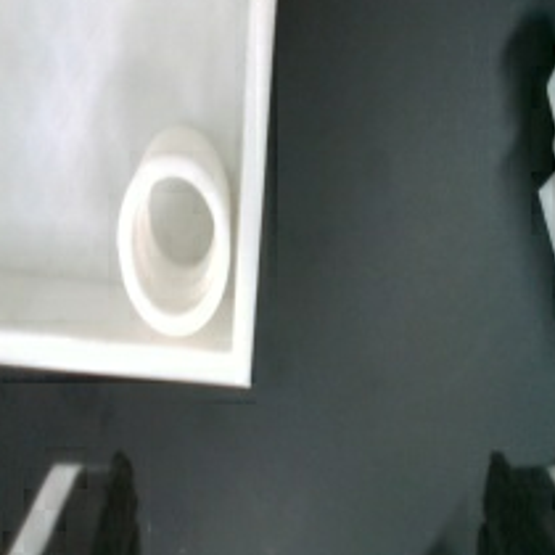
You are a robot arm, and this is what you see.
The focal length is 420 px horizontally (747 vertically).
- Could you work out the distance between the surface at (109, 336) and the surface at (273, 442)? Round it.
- Approximately 7 cm.
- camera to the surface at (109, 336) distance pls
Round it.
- Approximately 13 cm.
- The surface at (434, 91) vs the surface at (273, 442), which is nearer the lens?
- The surface at (434, 91).
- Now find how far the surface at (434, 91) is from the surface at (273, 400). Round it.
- Approximately 9 cm.
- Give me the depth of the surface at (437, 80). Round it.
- Approximately 15 cm.
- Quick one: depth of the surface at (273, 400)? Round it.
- Approximately 17 cm.
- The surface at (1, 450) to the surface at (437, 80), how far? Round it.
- Approximately 18 cm.
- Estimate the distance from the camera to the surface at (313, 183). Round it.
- Approximately 16 cm.
